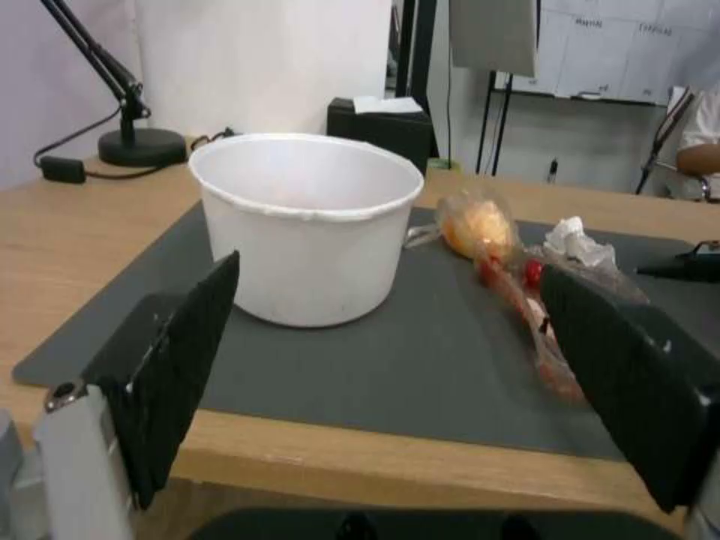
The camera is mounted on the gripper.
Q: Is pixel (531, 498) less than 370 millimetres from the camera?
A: yep
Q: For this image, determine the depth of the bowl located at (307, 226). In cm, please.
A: It's roughly 26.6 centimetres from the lens.
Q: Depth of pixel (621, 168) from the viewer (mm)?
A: That's 2927 millimetres.
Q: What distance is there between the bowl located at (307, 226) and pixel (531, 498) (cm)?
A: Roughly 19.8 centimetres.
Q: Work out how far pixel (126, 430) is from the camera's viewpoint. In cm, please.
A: The depth is 7.0 centimetres.
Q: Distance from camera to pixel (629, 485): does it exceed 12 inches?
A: nope
